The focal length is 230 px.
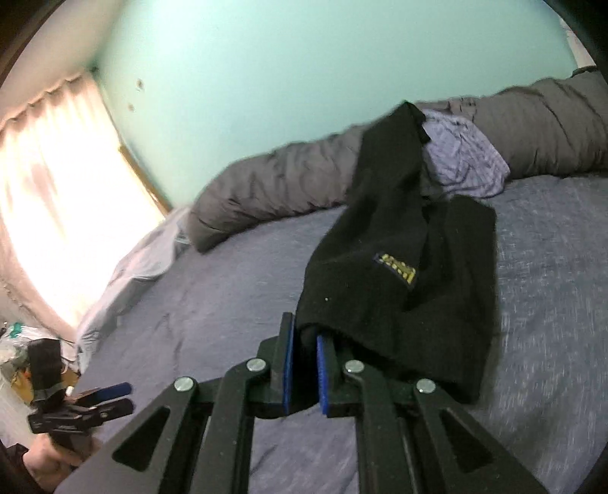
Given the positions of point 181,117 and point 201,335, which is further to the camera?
point 181,117

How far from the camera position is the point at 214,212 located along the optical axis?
815 mm

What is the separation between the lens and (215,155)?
3.873 ft

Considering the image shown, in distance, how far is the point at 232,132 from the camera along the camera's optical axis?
1033 millimetres

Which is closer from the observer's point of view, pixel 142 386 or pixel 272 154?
pixel 142 386

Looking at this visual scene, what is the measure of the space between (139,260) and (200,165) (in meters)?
0.70

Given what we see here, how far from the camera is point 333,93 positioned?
715 mm

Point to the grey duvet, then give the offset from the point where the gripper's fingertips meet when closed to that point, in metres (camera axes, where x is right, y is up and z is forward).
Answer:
(281,178), offset (-0.074, 0.296, 0.577)

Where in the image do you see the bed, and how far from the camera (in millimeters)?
[212,326], 478 millimeters

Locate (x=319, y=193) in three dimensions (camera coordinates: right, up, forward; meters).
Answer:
(0.042, 0.187, 0.630)

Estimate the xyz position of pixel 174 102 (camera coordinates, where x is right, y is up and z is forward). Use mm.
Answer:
(-788, 965, 1018)

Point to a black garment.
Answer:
(398, 243)

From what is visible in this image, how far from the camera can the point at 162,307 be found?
2.326 feet

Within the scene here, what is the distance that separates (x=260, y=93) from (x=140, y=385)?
1.15m

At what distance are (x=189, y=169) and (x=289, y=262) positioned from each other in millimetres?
1284

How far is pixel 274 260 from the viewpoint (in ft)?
1.88

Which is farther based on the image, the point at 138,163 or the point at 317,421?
the point at 138,163

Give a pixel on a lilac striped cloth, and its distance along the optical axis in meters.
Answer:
(464,159), 0.370 meters

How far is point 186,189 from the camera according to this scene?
1527mm

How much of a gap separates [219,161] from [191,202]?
0.56m

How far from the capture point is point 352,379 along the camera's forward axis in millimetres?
70
